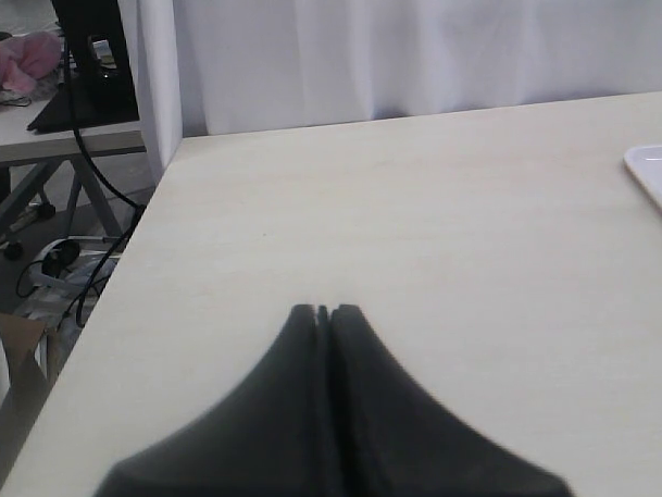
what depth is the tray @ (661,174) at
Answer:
0.487 meters
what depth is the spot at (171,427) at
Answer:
0.372 meters
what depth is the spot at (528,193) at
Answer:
0.498 meters
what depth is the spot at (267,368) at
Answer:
0.086 meters
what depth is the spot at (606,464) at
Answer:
0.276 meters
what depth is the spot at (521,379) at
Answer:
0.328 meters
